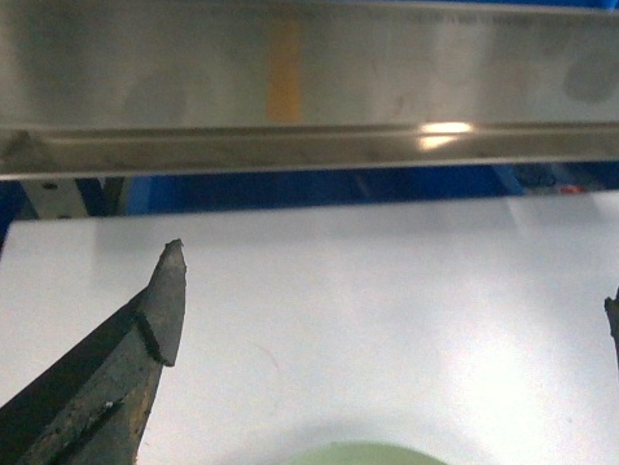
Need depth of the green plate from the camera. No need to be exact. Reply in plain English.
0.26 m.
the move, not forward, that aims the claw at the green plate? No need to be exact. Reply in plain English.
Just 0.01 m left and 0.18 m down.
